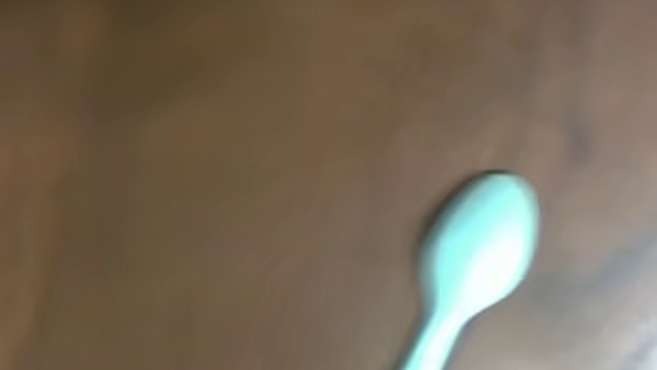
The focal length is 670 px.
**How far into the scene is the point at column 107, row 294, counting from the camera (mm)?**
264mm

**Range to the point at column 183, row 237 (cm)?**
25.7cm

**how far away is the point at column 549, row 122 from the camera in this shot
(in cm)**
23.5cm

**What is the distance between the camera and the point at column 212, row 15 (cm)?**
24.4cm

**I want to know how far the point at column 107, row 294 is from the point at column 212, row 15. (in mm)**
115mm

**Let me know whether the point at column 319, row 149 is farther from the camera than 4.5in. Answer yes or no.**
Yes

